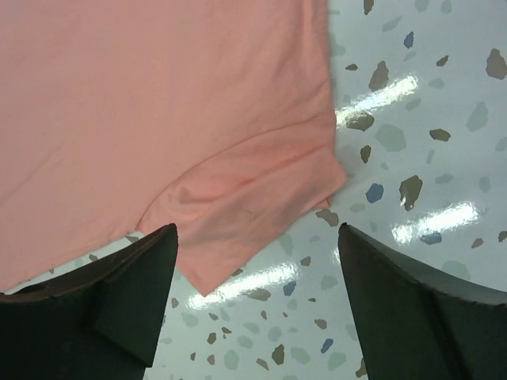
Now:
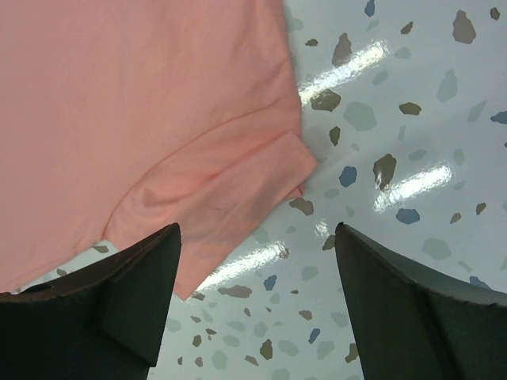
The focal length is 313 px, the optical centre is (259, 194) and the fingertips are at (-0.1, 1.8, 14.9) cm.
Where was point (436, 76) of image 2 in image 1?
[467, 106]
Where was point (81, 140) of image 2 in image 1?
[130, 137]
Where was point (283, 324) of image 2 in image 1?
[297, 330]
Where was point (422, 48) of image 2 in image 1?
[456, 80]
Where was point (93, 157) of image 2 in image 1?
[138, 153]
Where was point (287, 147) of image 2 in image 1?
[320, 161]
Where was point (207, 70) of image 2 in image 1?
[251, 83]
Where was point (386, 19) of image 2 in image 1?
[424, 51]
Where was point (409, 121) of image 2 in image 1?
[438, 146]
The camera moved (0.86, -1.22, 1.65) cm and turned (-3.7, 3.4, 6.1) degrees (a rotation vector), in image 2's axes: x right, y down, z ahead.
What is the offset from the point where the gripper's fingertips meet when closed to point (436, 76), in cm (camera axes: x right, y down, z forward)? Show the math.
In image 1: (467, 106)
Lens distortion: small
With the camera's turn undone = (467, 106) rotated by (3.7, -3.4, -6.1) degrees = (434, 67)
Shift in y = 67 - 76 = -9 px, too small to triangulate
Estimated depth ≈ 20.3 cm
Right of the camera ≈ 11.6 cm
Down from the camera ≈ -7.8 cm
From the fingertips = (right, down, depth) - fingertips = (11.6, -7.8, 20.3) - (-0.1, 1.8, 14.9) = (11.7, -9.6, 5.4) cm
Between the fingers? no
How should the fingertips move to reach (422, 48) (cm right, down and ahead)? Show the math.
In image 1: (456, 80)
Lens distortion: small
With the camera's turn undone = (456, 80) rotated by (3.7, -3.4, -6.1) degrees = (422, 41)
Shift in y = 41 - 48 = -7 px, too small to triangulate
Estimated depth ≈ 20.2 cm
Right of the camera ≈ 10.7 cm
Down from the camera ≈ -9.6 cm
From the fingertips = (right, down, depth) - fingertips = (10.7, -9.6, 20.2) - (-0.1, 1.8, 14.9) = (10.8, -11.4, 5.3) cm
Between the fingers? no
